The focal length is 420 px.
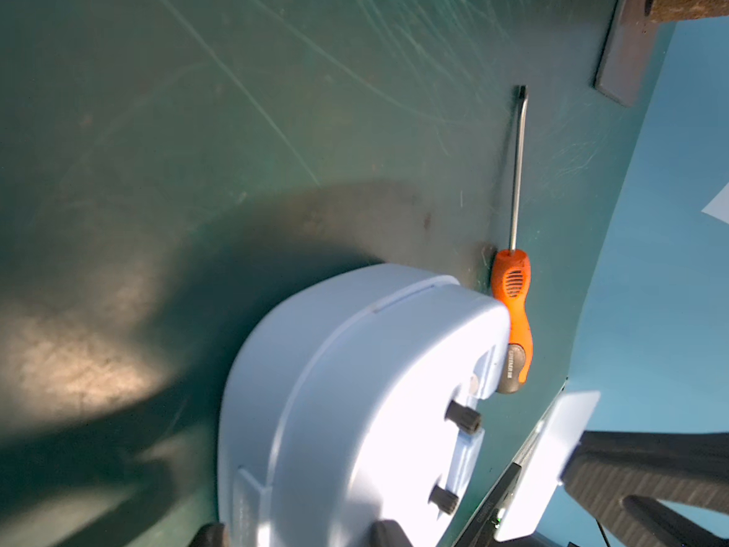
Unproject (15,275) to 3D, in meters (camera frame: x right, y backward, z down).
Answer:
(-0.052, -0.055, 0.000)

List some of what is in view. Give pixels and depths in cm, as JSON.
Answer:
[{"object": "small pale cover", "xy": [547, 455], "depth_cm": 14.1}]

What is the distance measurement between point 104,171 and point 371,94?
0.071 m

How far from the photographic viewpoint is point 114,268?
2.63 inches

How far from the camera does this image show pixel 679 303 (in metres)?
0.542

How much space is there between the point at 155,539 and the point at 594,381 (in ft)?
2.102

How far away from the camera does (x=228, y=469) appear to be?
90 mm

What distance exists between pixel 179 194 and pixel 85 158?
1.7 cm

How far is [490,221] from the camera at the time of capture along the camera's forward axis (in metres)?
0.209

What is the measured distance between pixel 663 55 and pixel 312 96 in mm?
483

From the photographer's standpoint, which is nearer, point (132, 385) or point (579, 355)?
point (132, 385)

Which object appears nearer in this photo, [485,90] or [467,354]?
[467,354]

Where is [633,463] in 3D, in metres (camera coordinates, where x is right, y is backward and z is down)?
(0.079, -0.134, 0.053)

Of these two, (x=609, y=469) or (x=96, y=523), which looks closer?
(x=96, y=523)

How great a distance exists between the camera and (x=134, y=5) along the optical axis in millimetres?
59

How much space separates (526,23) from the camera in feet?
0.577

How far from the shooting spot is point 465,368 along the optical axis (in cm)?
11.0

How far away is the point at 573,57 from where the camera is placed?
23.5 cm
